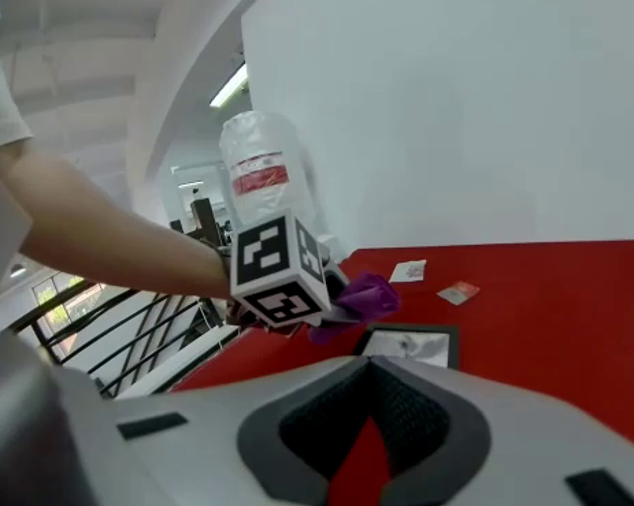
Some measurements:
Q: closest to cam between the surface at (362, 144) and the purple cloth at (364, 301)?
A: The purple cloth at (364, 301).
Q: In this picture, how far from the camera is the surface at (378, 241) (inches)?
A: Maybe 28.9 inches.
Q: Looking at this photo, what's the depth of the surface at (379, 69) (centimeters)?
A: 50.6 centimeters.
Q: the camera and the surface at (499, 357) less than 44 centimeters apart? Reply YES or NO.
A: YES
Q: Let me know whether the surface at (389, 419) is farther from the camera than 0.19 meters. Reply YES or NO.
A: NO
